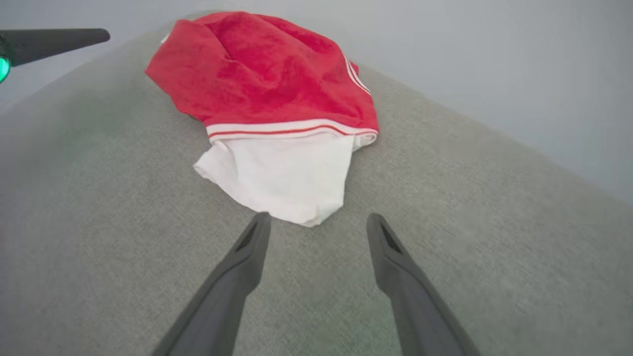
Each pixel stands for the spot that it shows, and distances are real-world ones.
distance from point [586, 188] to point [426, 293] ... 0.269m
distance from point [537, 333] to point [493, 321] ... 0.029m
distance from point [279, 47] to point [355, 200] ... 0.174m
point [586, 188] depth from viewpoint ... 0.217m
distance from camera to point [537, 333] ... 0.149m
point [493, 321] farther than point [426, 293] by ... 0.085m
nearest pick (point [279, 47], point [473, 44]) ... Point [279, 47]
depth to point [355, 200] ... 0.207m
